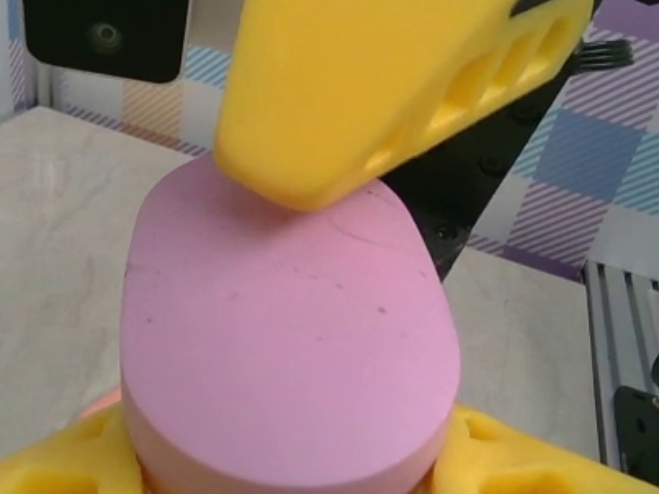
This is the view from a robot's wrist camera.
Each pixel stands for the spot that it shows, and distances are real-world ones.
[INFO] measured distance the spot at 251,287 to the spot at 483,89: 39 mm
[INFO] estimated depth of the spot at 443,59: 68 mm
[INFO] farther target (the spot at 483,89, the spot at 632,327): the spot at 632,327
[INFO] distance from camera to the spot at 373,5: 68 mm
